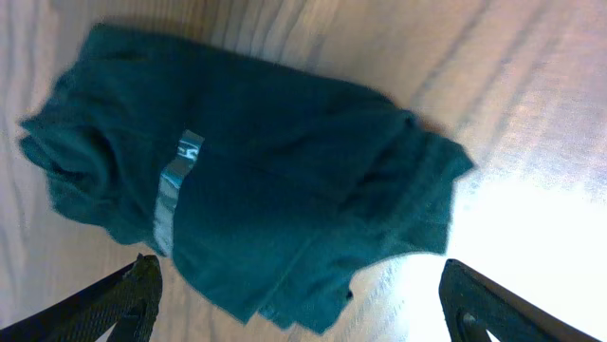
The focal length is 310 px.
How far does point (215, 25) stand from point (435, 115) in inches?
4.87

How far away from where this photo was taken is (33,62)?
0.207 meters

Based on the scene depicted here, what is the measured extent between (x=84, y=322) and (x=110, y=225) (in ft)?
0.371

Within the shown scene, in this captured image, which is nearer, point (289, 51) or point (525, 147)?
point (525, 147)

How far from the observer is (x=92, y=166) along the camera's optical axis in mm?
151

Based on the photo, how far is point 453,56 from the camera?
0.138m

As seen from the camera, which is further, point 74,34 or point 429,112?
point 74,34

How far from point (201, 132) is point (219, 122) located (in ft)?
0.033

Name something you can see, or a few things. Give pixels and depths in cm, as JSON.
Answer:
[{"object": "dark garment", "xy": [246, 190], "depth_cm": 14.2}]

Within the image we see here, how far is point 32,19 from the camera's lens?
0.202 meters

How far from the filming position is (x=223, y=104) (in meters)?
0.153

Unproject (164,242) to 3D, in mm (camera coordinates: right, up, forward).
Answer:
(-69, -37, 156)

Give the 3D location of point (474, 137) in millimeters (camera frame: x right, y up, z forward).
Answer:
(79, 15, 139)

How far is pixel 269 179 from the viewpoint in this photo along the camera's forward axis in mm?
143

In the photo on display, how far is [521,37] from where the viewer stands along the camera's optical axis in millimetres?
130

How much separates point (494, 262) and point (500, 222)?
0.020 m

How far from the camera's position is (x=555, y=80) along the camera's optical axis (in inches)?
5.08

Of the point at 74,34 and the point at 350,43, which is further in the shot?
the point at 74,34
